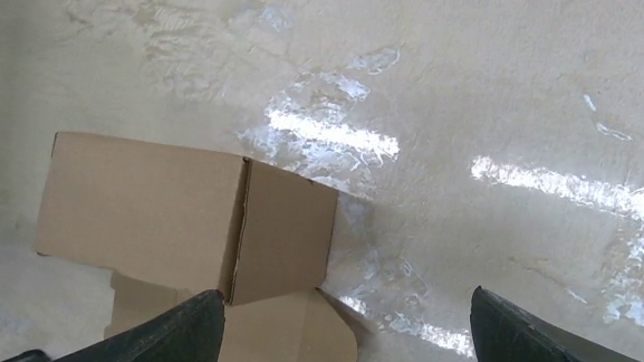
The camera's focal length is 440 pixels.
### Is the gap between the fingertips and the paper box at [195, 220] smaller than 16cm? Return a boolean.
True

